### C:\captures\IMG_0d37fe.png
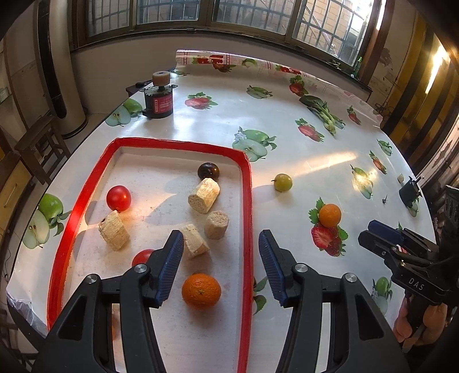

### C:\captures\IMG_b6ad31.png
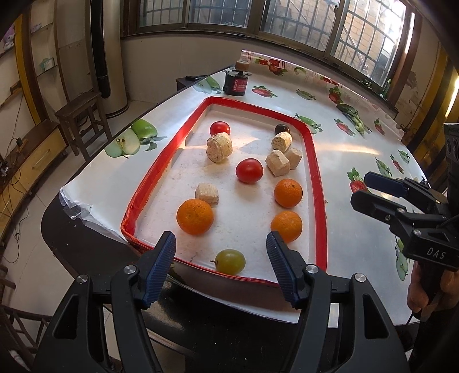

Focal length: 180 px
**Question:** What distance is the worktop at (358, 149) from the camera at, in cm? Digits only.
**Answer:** 35.1

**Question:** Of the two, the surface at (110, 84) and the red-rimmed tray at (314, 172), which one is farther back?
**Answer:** surface at (110, 84)

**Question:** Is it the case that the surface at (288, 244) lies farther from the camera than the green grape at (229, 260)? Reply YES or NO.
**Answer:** YES

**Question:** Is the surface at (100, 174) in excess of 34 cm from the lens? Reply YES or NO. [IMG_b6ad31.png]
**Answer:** NO

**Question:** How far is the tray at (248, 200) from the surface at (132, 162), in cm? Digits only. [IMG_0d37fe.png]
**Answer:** 17.6

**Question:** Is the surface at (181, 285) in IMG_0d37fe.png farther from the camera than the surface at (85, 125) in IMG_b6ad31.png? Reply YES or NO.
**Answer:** NO

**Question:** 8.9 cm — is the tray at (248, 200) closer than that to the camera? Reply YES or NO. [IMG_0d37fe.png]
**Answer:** NO

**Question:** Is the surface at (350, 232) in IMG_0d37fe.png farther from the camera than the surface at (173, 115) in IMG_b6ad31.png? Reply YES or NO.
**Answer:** NO

